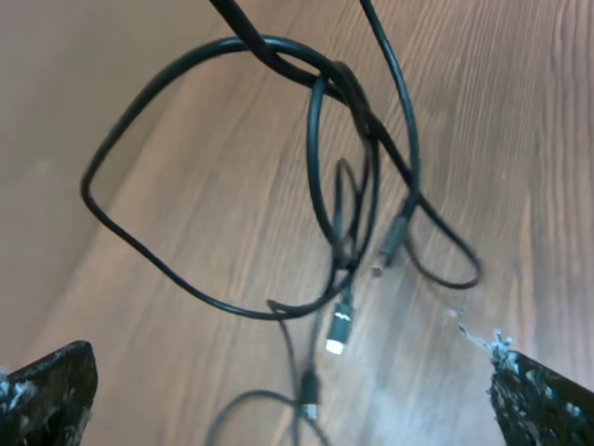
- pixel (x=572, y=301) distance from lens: 0.317 metres.
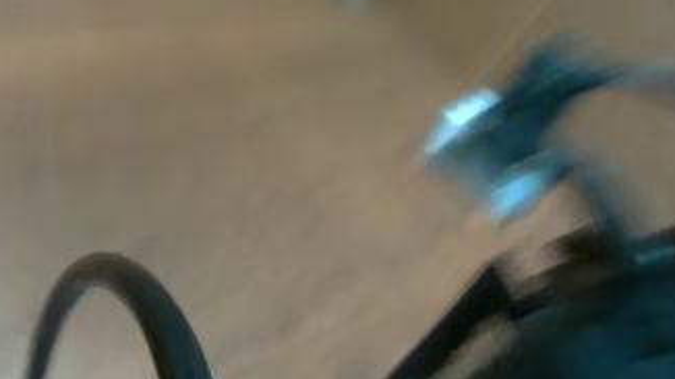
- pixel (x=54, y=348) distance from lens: 0.414 metres.
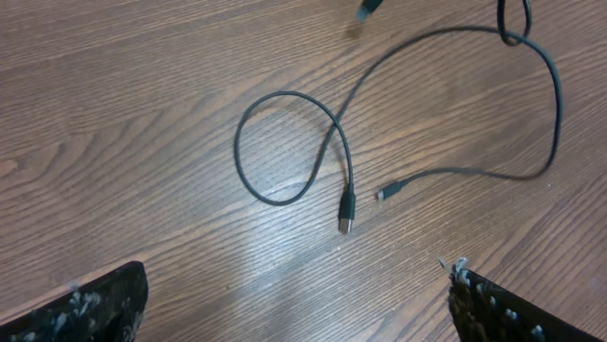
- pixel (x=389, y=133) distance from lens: 0.357 metres.
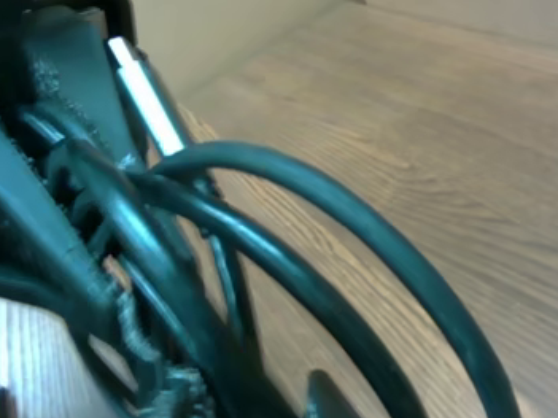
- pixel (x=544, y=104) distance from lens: 0.575 metres.
